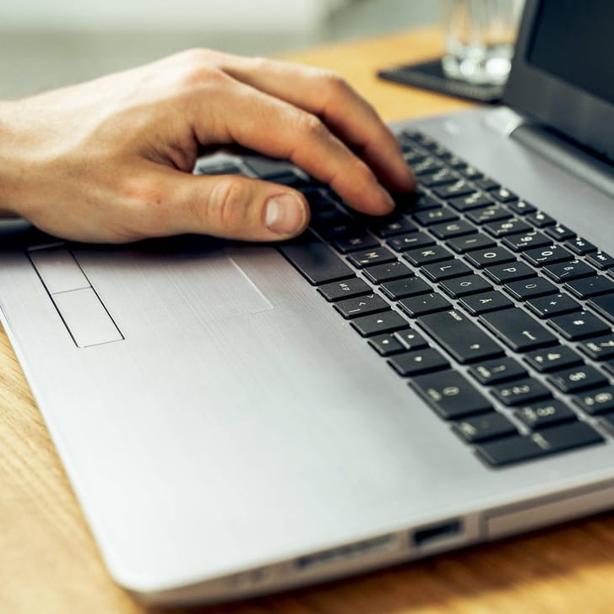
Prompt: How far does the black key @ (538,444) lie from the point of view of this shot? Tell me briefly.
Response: Somewhere near 47.5 cm.

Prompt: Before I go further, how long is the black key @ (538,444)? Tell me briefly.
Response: It's 3.6 cm long.

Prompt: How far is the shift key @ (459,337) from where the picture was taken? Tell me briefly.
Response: Roughly 53.9 cm.

